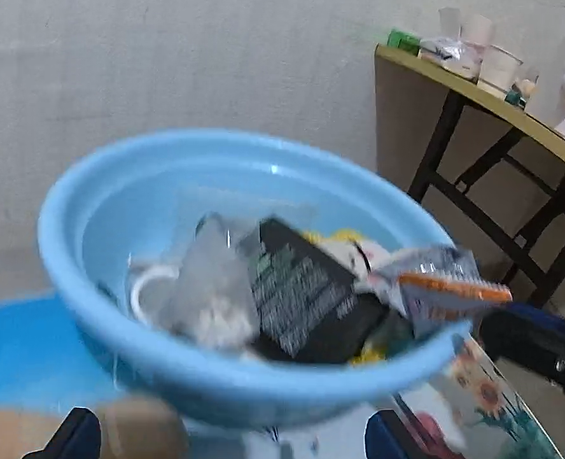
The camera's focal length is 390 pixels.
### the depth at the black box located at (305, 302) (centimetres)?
19 cm.

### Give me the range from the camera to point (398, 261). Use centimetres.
18 cm.

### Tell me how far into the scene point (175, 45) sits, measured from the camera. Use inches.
23 in.

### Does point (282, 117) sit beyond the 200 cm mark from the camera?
Nope.

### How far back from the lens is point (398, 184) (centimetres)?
100 cm.

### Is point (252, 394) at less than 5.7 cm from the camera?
Nope.

